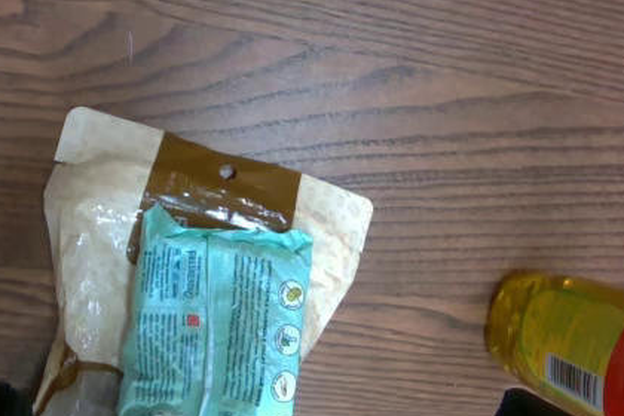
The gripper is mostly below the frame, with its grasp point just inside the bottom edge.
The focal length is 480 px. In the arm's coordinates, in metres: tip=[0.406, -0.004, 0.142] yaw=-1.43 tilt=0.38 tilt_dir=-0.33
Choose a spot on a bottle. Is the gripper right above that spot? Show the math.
Bottle: pixel (583, 338)
Spot straight below the gripper: (207, 290)
Error right in the image ≈ 0.167 m
Error up in the image ≈ -0.024 m
Image right, in the arm's axes = (cos(yaw), sin(yaw)) = (cos(-1.43), sin(-1.43)) = (0.140, -0.990)
Image up, in the arm's axes = (-sin(yaw), cos(yaw)) = (0.990, 0.140)
Move = error right · image right + error up · image up = 0.167 · (0.140, -0.990) + (-0.024) · (0.990, 0.140) = (0.000, -0.169) m
Goal = tip + move = (0.406, -0.004) + (0.000, -0.169) = (0.406, -0.173) m
Distance to move = √(0.000² + (-0.169)²) = 0.169 m
Lined up (within 0.02 m)? 0.169 ≥ 0.02, so no
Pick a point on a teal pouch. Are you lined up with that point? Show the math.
Teal pouch: pixel (219, 291)
Spot straight below the gripper: (207, 290)
Error right in the image ≈ 0.005 m
Error up in the image ≈ -0.001 m
Image right, in the arm's axes = (cos(yaw), sin(yaw)) = (cos(-1.43), sin(-1.43)) = (0.140, -0.990)
Image up, in the arm's axes = (-sin(yaw), cos(yaw)) = (0.990, 0.140)
Move = error right · image right + error up · image up = 0.005 · (0.140, -0.990) + (-0.001) · (0.990, 0.140) = (0.000, -0.005) m
Goal = tip + move = (0.406, -0.004) + (0.000, -0.005) = (0.406, -0.009) m
Distance to move = √(0.000² + (-0.005)²) = 0.005 m
Lined up (within 0.02 m)? 0.005 < 0.02, so yes
